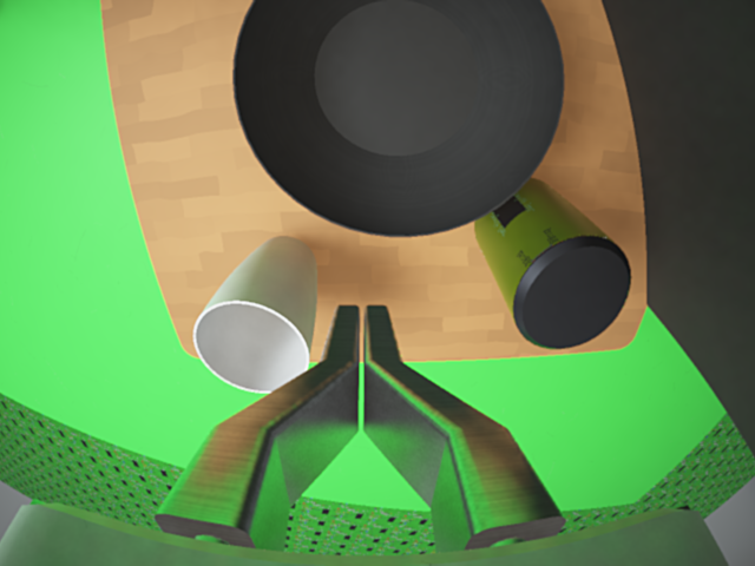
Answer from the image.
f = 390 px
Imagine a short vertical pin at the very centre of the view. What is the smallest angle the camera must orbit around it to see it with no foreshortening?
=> approx. 59 degrees
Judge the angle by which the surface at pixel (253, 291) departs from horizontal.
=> approx. 89 degrees
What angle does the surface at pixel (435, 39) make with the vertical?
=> approx. 90 degrees
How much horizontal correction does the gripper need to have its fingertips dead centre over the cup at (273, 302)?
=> approx. 10.3 cm
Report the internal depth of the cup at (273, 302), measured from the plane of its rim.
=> approx. 9.9 cm
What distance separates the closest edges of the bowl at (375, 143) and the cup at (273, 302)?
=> approx. 4.2 cm
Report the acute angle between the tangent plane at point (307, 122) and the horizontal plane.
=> approx. 50 degrees
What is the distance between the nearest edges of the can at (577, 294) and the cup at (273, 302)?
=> approx. 11.4 cm
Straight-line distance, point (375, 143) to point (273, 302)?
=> approx. 12.9 cm
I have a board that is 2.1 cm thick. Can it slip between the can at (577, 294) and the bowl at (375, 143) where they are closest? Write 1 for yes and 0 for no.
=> 0
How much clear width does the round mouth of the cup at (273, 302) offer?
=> approx. 6.9 cm
